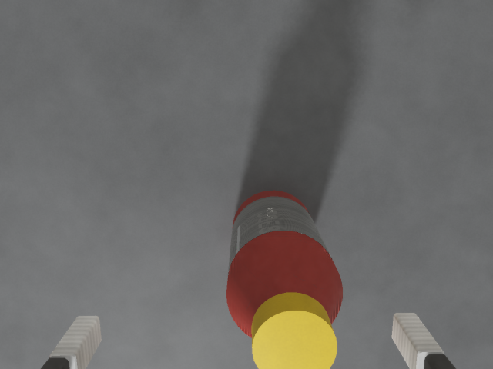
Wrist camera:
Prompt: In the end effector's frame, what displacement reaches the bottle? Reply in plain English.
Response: 0.6 inches right, 0.5 inches up and 0.4 inches forward from the fingertips.

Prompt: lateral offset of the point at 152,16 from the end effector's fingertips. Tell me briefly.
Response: 2.1 inches left.

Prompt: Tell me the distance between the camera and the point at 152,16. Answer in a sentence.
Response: It's 9.5 inches away.

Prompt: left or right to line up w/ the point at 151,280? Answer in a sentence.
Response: Pretty sure it's left.

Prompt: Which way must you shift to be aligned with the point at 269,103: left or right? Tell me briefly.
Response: Going by the photo, right.

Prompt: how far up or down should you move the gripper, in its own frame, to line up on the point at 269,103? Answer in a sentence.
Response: Jog 3.0 inches up.

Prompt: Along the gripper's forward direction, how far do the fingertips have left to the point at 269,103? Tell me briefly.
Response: Roughly 4.7 inches.

